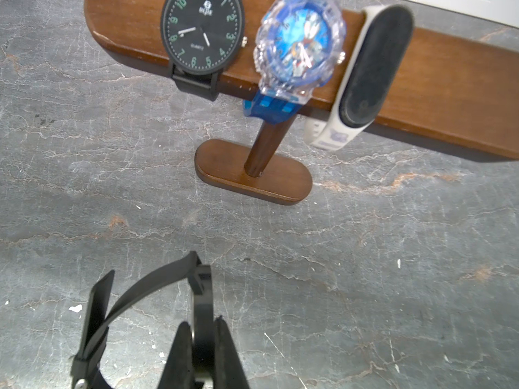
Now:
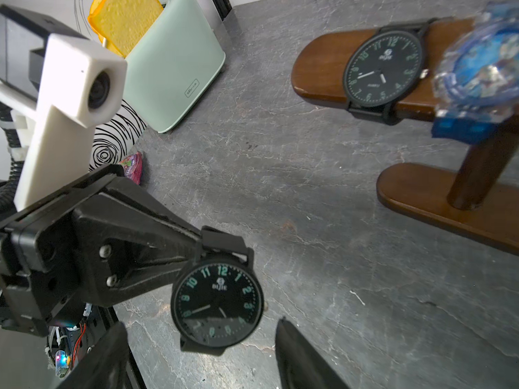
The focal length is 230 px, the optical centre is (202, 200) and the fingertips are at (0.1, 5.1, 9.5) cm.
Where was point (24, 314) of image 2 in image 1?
out of view
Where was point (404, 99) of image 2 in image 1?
[228, 70]
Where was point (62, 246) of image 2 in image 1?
out of view
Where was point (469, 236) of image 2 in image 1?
[259, 197]
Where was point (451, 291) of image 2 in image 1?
[256, 243]
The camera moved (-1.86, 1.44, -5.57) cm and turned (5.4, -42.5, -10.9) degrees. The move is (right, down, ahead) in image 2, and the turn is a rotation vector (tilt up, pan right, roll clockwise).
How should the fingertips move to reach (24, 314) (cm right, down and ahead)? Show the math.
Same point in image 1: out of view, so can't triangulate
Depth ≈ 11.8 cm
Right of the camera ≈ -9.1 cm
Down from the camera ≈ 5.5 cm
Offset = (right, down, depth) - fingertips = (-9.1, 5.5, 11.8) - (0.1, 5.1, 9.5) = (-9.2, 0.4, 2.3) cm
If I closed now, would that point be between the fingertips? no
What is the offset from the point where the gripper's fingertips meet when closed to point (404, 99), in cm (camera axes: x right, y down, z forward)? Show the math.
Same point in image 1: (228, 70)
Lens distortion: small
Corrected for the turn = (228, 70) rotated by (-5.4, 42.5, 10.9) degrees = (498, 67)
Disparity in x = 498 - 404 = 94 px
Pixels from centre = 498 - 202 = 296 px
Depth = (focal length × move right - pixels from centre × move ahead) / disparity = (230 × (-1.86) - 296 × (-5.57)) / 94 = (-427.8 - (-1648.72)) / 94 = 1220.92 / 94 = 13.0 cm
Right of the camera ≈ 11.5 cm
Down from the camera ≈ -5.3 cm
Offset = (right, down, depth) - fingertips = (11.5, -5.3, 13.0) - (0.1, 5.1, 9.5) = (11.4, -10.4, 3.5) cm
If I closed now, would that point be between the fingertips? no
